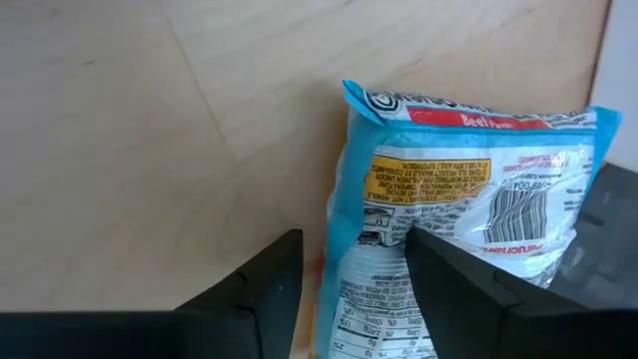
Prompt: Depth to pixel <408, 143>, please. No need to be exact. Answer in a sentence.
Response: The distance from the camera to pixel <408, 143> is 3 inches.

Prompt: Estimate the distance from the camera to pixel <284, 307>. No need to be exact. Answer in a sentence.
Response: Seen from the camera, pixel <284, 307> lies at a depth of 3 inches.

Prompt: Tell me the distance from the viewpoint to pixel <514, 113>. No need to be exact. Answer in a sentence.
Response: The scene depth at pixel <514, 113> is 6 inches.

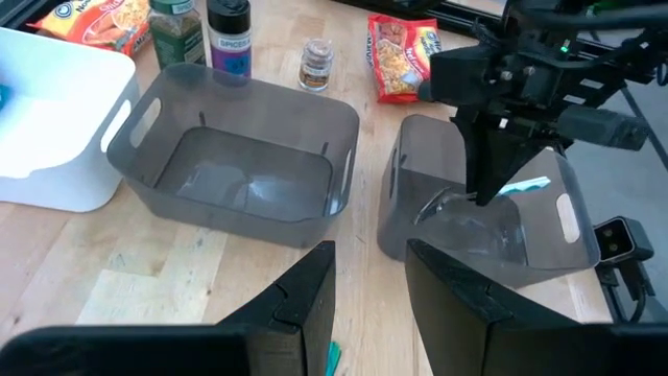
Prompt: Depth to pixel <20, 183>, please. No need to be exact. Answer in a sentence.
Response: The distance from the camera to pixel <20, 183> is 10 inches.

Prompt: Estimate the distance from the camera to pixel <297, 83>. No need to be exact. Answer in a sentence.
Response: Seen from the camera, pixel <297, 83> lies at a depth of 18 inches.

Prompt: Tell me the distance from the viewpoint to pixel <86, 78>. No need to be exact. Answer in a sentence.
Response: The scene depth at pixel <86, 78> is 13 inches.

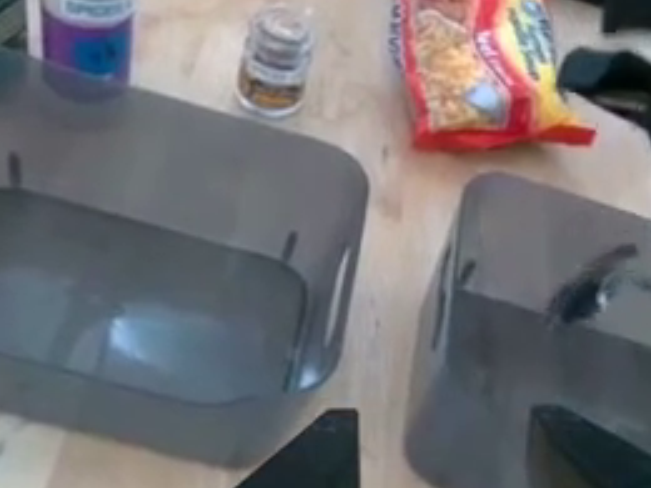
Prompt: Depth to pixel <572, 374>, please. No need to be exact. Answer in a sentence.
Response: The distance from the camera to pixel <572, 374> is 17 inches.

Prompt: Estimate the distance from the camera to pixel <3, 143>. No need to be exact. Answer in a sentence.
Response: Seen from the camera, pixel <3, 143> lies at a depth of 15 inches.

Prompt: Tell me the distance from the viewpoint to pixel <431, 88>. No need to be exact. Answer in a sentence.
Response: The scene depth at pixel <431, 88> is 20 inches.

